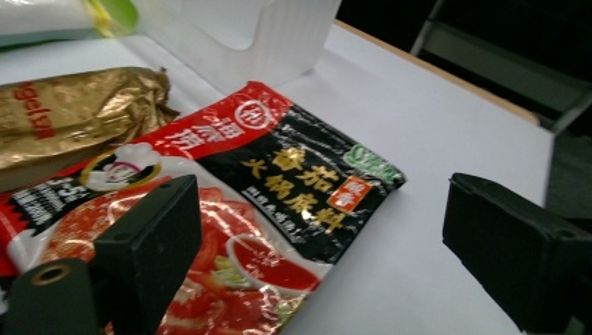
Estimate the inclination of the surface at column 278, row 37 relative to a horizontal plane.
About 85°.
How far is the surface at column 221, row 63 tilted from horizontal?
About 81°.
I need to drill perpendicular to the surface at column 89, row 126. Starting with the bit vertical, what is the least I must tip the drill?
About 10°.
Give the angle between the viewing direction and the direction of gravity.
About 44°.
